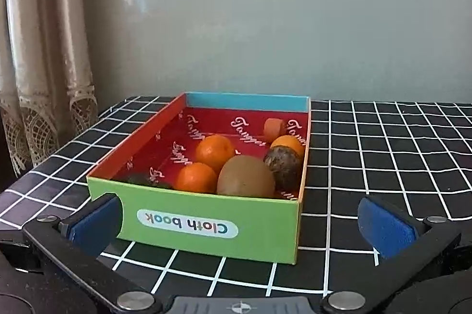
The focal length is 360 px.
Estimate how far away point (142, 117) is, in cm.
56.7
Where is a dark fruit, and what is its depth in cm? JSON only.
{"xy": [283, 159], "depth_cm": 33.8}
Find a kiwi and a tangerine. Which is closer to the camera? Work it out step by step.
Kiwi: at (245, 174), depth ≈ 29.7 cm
Tangerine: at (216, 148), depth ≈ 36.3 cm
Depths: 29.7 < 36.3
Answer: kiwi
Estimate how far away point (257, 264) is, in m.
0.254
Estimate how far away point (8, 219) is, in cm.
29.2
